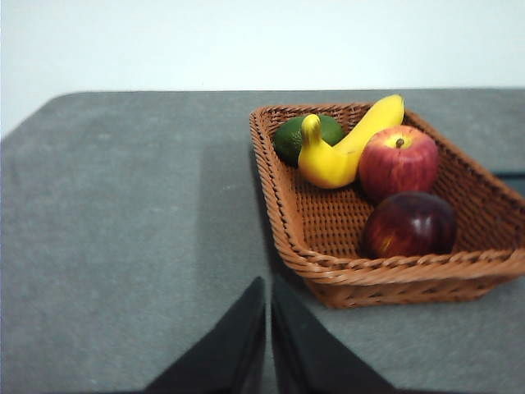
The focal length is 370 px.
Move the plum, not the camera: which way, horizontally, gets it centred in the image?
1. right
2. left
2.
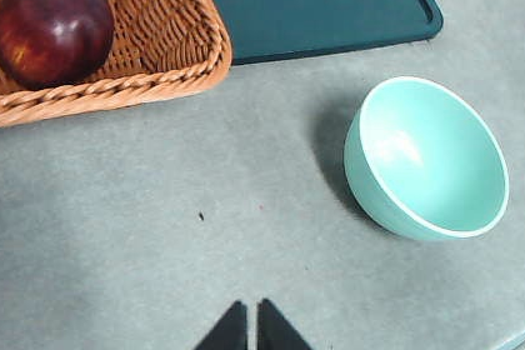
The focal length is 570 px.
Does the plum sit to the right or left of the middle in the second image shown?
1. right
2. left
2.
